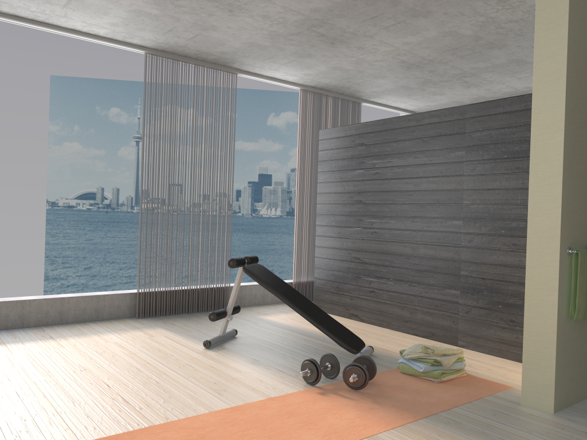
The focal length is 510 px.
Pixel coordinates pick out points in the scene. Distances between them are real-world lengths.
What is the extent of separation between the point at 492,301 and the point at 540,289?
1231mm

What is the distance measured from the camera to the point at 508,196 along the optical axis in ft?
13.6

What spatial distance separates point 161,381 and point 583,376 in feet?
8.84

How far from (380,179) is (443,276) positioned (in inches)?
48.0

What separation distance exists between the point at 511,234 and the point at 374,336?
5.11 ft

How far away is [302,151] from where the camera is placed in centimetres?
649

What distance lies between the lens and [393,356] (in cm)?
412

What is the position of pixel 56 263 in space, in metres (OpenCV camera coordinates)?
(-15.55, 2.88, 33.35)

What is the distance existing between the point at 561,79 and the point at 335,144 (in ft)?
9.95

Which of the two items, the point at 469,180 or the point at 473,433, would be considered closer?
the point at 473,433

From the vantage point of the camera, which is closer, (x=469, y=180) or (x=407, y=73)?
(x=469, y=180)

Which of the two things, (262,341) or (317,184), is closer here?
(262,341)

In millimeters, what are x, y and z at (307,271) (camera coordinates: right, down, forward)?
(182, 672, 6584)

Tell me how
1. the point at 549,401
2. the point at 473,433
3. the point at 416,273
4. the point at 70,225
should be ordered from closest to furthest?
1. the point at 473,433
2. the point at 549,401
3. the point at 416,273
4. the point at 70,225

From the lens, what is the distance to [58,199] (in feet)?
109

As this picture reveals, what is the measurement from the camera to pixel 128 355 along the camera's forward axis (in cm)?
388

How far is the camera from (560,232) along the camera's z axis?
297 centimetres

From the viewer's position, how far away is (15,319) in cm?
459

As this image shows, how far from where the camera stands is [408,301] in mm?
4939

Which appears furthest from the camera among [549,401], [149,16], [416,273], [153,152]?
[153,152]

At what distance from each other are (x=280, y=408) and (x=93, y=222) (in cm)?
3345

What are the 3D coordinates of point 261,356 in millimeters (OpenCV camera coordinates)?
(-253, 1068, 3972)

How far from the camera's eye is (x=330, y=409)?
9.58 ft
